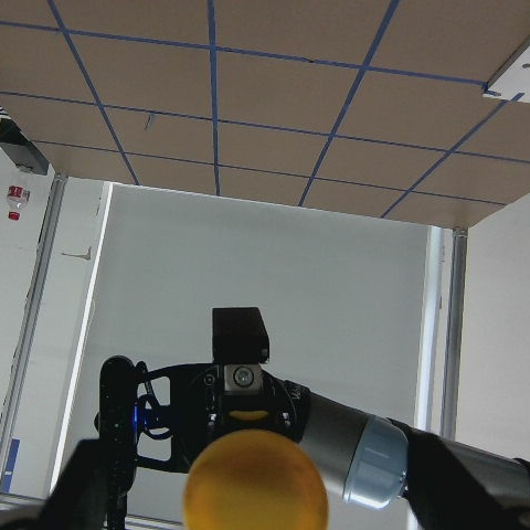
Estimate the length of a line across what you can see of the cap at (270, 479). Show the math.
True size: about 6.5 cm
Edge pixels: (187, 479), (321, 479)
Size in pixels = 321 - 187 = 134 px
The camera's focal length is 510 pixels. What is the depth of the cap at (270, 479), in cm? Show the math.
Depth = focal length * true size / size in pixels = 510 * 6.5 / 134 = 24.7 cm
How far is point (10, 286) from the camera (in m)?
2.27
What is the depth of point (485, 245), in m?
2.16
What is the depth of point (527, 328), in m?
2.09
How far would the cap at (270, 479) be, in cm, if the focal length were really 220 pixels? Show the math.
Depth = focal length * true size / size in pixels = 220 * 6.5 / 134 = 10.7 cm
